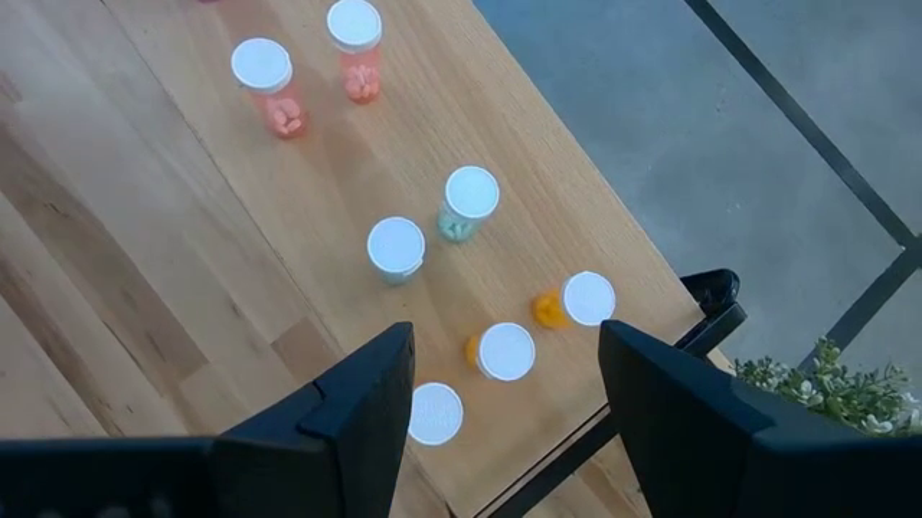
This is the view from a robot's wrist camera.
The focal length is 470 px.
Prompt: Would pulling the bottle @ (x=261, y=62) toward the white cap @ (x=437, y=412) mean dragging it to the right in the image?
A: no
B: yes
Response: B: yes

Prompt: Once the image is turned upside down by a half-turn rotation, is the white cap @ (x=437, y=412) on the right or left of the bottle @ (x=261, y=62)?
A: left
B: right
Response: A: left

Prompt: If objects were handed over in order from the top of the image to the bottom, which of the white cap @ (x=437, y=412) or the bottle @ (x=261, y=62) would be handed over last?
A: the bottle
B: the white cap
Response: B: the white cap

